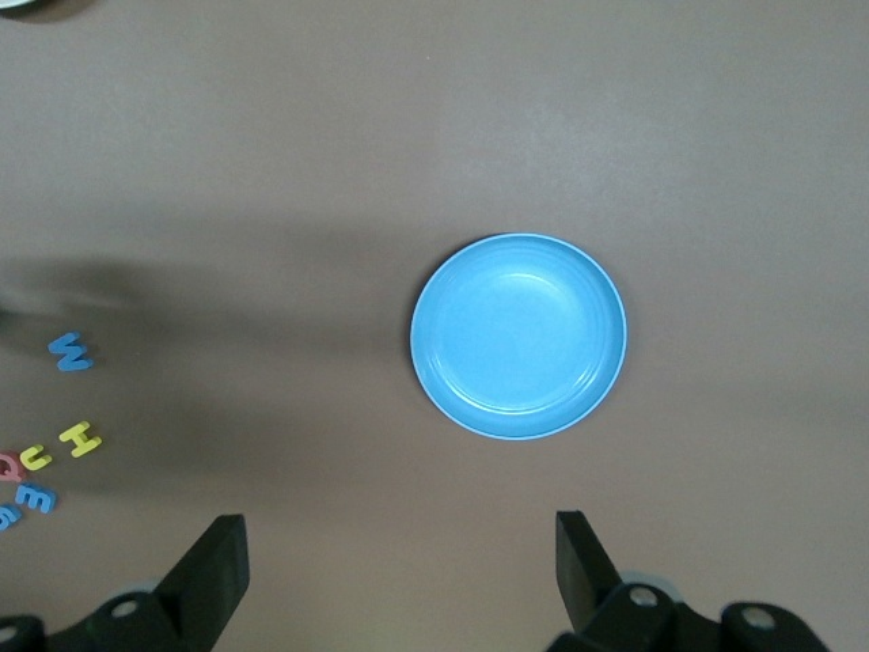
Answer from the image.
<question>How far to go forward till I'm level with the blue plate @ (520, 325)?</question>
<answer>33.7 centimetres or so.</answer>
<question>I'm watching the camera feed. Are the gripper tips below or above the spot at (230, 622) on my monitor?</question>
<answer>The gripper tips appear above the spot at (230, 622) in the image.</answer>
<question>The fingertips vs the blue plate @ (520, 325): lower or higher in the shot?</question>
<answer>The fingertips are lower in the shot.</answer>
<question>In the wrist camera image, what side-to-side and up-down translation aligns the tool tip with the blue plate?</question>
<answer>Jog 9.2 centimetres to the right and 2.4 centimetres up.</answer>
